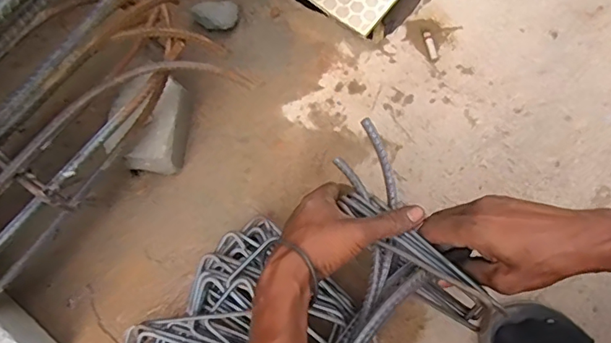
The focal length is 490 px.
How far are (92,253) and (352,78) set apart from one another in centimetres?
36.4

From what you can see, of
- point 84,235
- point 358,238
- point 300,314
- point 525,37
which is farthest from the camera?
point 525,37

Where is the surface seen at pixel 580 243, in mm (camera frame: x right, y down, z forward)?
(197, 52, 346)

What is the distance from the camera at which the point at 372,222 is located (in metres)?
0.389

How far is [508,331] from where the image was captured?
1.588 feet

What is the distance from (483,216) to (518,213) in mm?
26

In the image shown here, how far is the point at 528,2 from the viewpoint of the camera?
630 mm

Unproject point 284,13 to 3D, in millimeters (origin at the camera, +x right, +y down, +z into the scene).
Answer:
(-27, -204, 647)

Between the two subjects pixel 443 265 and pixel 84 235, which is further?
pixel 84 235

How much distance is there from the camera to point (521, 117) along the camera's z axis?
582 mm

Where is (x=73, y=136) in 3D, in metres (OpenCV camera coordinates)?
(-0.278, -0.042, 0.600)

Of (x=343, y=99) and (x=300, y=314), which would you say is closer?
(x=300, y=314)

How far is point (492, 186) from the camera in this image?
559 mm

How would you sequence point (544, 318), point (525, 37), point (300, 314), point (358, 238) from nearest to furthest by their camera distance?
1. point (300, 314)
2. point (358, 238)
3. point (544, 318)
4. point (525, 37)

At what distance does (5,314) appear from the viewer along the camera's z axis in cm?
48.3

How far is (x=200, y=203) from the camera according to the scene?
1.851 feet

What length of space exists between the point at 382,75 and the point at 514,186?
8.03 inches

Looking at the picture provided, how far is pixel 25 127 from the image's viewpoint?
0.592m

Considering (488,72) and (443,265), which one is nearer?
(443,265)

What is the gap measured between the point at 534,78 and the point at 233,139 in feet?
1.229

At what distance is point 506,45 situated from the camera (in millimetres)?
612

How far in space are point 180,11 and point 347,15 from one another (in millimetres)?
216

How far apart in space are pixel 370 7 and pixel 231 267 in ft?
1.212
